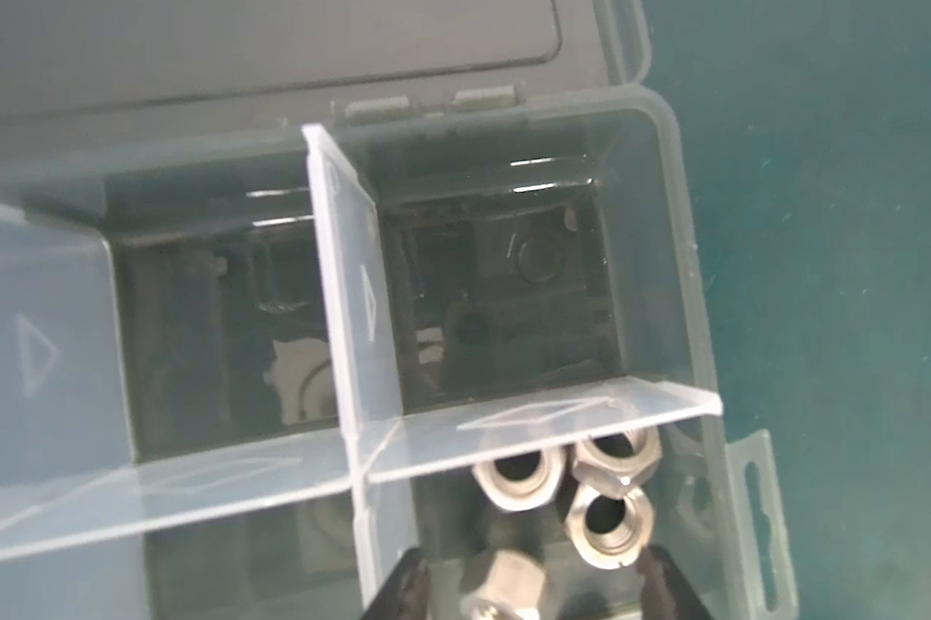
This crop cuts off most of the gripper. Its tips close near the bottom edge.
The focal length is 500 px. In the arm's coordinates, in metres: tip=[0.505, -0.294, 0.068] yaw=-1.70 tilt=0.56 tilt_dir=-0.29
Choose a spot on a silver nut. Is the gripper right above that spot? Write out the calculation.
Silver nut: pixel (510, 597)
Going straight down, the gripper lands at: (512, 519)
Gap right in the picture ≈ 0.000 m
Gap up in the picture ≈ -0.020 m
Picture right, in the arm's axes = (cos(yaw), sin(yaw)) = (cos(-1.70), sin(-1.70)) = (-0.129, -0.992)
Picture up, in the arm's axes = (-sin(yaw), cos(yaw)) = (0.992, -0.129)
Move = gap right × picture right + gap up × picture up = 0.000 × (-0.129, -0.992) + (-0.020) × (0.992, -0.129) = (-0.020, 0.003) m
Goal = tip + move = (0.505, -0.294) + (-0.020, 0.003) = (0.485, -0.291) m
Distance to move = √((-0.020)² + 0.003²) = 0.02022 m
Lined up (within 0.02 m)? 0.02022 ≥ 0.02, so no
